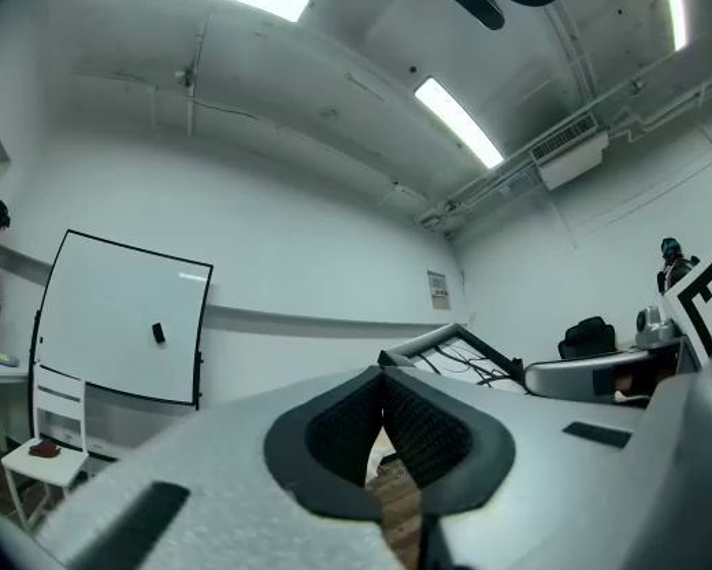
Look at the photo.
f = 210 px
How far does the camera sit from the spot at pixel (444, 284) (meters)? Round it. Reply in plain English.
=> The depth of the spot at pixel (444, 284) is 2.82 meters.
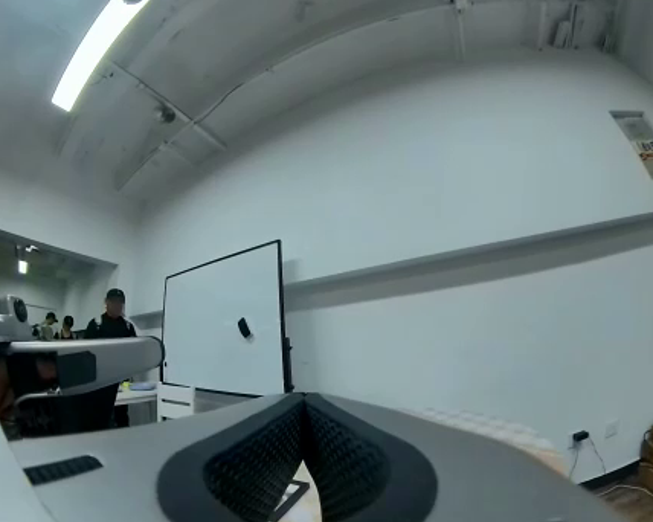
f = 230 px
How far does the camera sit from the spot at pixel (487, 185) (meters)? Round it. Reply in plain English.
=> The depth of the spot at pixel (487, 185) is 1.07 meters.
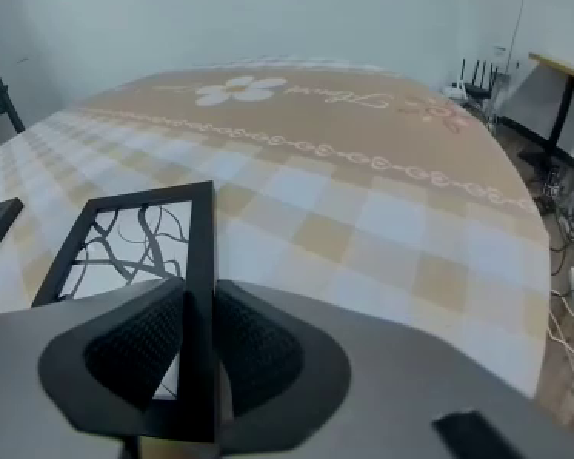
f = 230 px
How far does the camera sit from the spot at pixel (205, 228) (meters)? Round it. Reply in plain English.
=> The depth of the spot at pixel (205, 228) is 0.14 meters.
